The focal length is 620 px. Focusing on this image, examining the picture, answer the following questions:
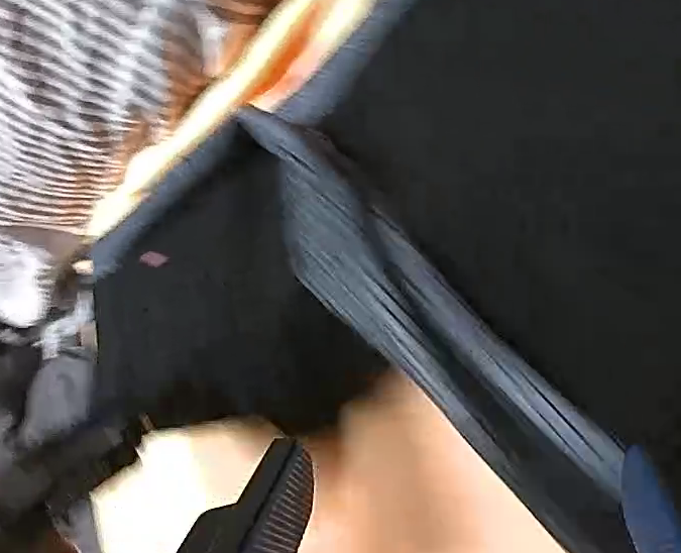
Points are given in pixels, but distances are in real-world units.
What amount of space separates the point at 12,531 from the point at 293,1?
313 millimetres

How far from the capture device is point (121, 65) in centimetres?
39.6

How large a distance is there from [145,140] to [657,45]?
390mm

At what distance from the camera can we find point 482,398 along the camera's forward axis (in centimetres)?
19.0

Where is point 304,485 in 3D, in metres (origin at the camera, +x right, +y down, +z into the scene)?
(-0.008, 0.039, 0.112)

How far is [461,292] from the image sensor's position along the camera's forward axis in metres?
0.206

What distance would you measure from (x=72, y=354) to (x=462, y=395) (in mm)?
677

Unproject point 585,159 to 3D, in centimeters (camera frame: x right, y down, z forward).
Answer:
(7.5, -3.7, 17.9)

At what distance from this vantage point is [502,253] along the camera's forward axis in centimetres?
19.9

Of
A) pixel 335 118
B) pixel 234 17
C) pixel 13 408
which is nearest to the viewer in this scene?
pixel 335 118

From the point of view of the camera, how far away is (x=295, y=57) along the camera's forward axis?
0.347 m

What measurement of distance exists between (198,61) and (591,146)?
29.8 cm

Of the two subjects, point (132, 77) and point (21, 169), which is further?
point (21, 169)

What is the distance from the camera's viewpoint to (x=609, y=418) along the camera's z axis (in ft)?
0.548

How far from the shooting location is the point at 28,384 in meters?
0.865

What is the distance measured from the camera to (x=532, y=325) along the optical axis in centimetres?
18.9

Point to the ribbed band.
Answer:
(480,374)

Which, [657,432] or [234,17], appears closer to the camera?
[657,432]
